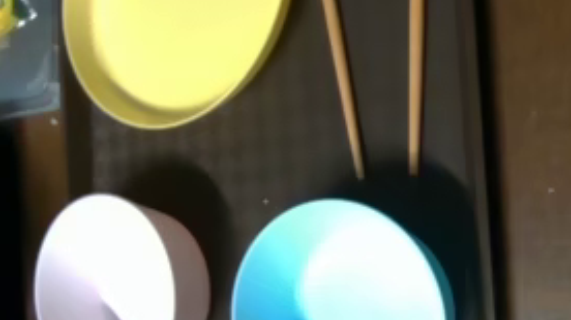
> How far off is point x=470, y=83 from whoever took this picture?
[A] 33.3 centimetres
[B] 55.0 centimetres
[A]
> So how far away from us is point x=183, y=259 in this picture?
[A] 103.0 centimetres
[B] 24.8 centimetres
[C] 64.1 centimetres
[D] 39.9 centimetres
[D]
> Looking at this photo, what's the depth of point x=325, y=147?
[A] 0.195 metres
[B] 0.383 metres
[B]
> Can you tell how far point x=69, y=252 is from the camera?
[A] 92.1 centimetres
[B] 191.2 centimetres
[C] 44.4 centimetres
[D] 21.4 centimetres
[C]
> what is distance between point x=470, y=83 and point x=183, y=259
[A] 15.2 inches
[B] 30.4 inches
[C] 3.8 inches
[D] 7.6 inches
[D]
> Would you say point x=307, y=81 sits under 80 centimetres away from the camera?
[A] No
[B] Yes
[B]
